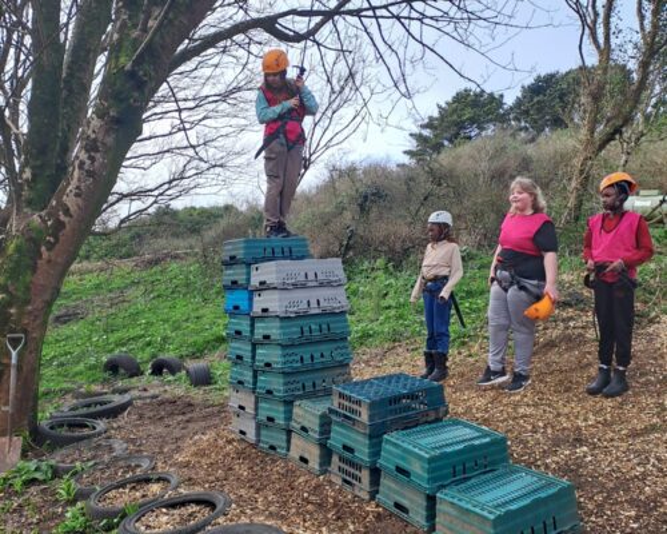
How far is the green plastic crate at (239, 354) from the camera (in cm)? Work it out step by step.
Endpoints: (241, 339), (241, 364)
Actual size ≈ 21.7 cm
Size in the image = 364 − 339 = 25 px
Focal length ≈ 590 px
Depth = focal length × actual size / size in the image = 590 × 21.7 / 25 = 512.1 cm
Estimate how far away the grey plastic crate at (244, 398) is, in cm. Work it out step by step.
Endpoints: (230, 385), (254, 415)
Actual size ≈ 34.6 cm
Size in the image = √((254 − 230)² + (415 − 385)²) = 38 px
Depth = focal length × actual size / size in the image = 590 × 34.6 / 38 = 537.2 cm
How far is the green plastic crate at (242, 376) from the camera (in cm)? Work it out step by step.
Endpoints: (243, 364), (243, 388)
Actual size ≈ 21.7 cm
Size in the image = 388 − 364 = 24 px
Depth = focal length × actual size / size in the image = 590 × 21.7 / 24 = 533.5 cm
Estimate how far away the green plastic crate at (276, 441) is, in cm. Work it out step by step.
Endpoints: (274, 424), (274, 454)
Actual size ≈ 24.9 cm
Size in the image = 454 − 424 = 30 px
Depth = focal length × actual size / size in the image = 590 × 24.9 / 30 = 489.7 cm
